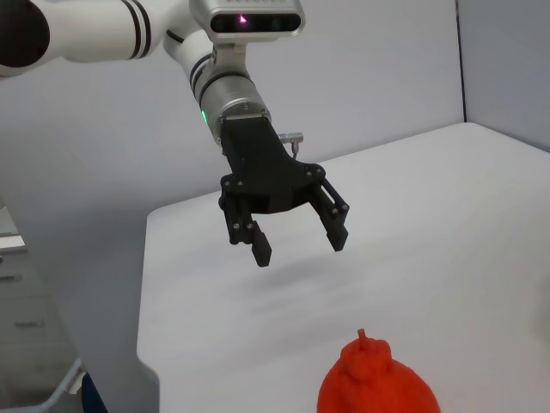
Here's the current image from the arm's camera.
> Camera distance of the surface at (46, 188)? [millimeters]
843
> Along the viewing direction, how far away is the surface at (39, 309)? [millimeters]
1658
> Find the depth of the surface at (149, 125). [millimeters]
837
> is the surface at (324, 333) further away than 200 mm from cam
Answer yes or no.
yes
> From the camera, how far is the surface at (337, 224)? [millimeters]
493
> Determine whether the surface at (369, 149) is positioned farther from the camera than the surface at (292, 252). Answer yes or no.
yes
